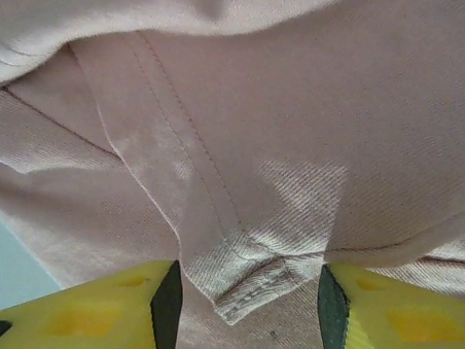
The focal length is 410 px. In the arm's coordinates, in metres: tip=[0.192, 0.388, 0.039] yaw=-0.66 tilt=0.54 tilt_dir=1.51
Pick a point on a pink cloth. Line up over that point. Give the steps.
Pink cloth: pixel (257, 84)
Where the gripper would land: (260, 269)
Error right in the picture ≈ -0.003 m
Error up in the picture ≈ 0.047 m
Picture right, in the arm's axes = (cos(yaw), sin(yaw)) = (cos(-0.66), sin(-0.66)) = (0.790, -0.613)
Picture up, in the arm's axes = (-sin(yaw), cos(yaw)) = (0.613, 0.790)
Move = error right × picture right + error up × picture up = -0.003 × (0.790, -0.613) + 0.047 × (0.613, 0.790) = (0.026, 0.039) m
Target = tip + move = (0.192, 0.388) + (0.026, 0.039) = (0.218, 0.427) m
Distance to move = √(0.026² + 0.039²) = 0.047 m
Already lined up (within 0.02 m)? 0.047 ≥ 0.02, so no
